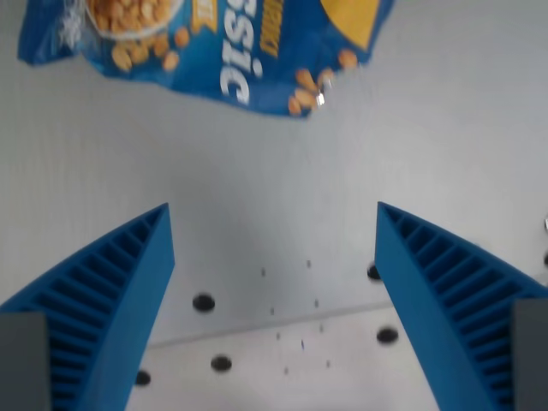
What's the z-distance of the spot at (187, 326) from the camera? Depth: 42.0 cm.
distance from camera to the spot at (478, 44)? The camera is 33.3 cm from the spot at (478, 44).
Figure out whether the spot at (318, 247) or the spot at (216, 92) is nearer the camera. The spot at (216, 92) is the nearer one.
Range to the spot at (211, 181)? The spot at (211, 181) sits about 36.9 cm away.
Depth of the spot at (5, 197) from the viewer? 37.1 cm or so.
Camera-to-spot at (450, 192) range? Looks like 37.4 cm.
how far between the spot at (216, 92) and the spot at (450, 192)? Roughly 18.1 cm.
